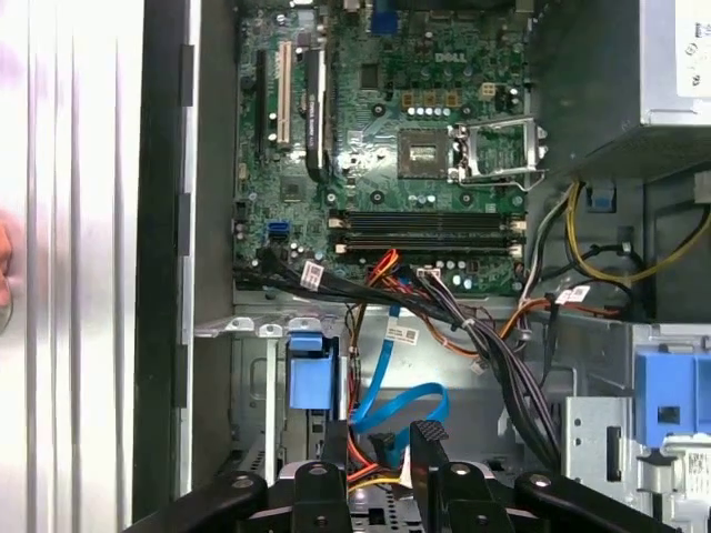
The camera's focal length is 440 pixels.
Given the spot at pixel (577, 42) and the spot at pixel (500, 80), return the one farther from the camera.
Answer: The spot at pixel (500, 80)
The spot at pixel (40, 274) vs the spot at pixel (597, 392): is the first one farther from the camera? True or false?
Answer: True
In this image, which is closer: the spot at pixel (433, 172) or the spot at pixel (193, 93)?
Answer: The spot at pixel (193, 93)
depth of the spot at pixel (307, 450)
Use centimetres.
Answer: 23.5 centimetres
